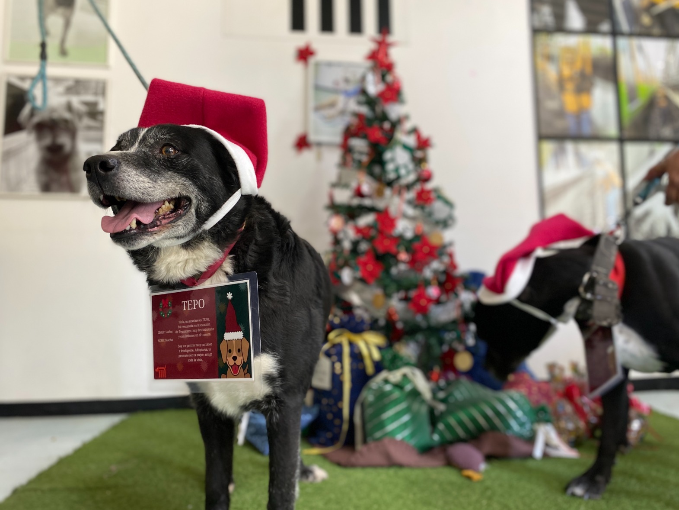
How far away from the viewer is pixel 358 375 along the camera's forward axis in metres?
1.82

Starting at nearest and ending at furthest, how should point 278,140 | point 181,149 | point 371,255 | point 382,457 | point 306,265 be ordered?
point 181,149 < point 306,265 < point 382,457 < point 371,255 < point 278,140

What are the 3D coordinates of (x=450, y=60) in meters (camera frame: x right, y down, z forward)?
(0.72, -1.26, 2.98)

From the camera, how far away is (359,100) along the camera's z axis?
2.38m

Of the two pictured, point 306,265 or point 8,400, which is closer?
point 306,265

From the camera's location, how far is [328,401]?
181 cm

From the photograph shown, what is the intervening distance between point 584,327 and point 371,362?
78 centimetres

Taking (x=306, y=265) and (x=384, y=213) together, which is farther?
(x=384, y=213)

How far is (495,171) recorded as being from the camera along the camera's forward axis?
9.77ft

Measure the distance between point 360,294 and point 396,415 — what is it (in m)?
0.69

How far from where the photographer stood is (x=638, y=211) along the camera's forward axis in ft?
9.84

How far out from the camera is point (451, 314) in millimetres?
2215

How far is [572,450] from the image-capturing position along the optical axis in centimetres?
170

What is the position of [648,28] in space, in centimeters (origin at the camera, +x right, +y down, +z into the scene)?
(213, -156, 316)

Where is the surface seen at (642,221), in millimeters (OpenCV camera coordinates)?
(1965, -218, 2984)

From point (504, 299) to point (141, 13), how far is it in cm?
272

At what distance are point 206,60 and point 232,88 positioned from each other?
230 millimetres

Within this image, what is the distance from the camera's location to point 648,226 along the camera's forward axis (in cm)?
298

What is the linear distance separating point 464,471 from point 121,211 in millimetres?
1303

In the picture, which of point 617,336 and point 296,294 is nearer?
point 296,294

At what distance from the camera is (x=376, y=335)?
6.52ft

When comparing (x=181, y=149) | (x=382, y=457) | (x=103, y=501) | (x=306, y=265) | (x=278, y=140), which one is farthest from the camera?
(x=278, y=140)

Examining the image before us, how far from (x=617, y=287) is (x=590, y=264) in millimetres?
90
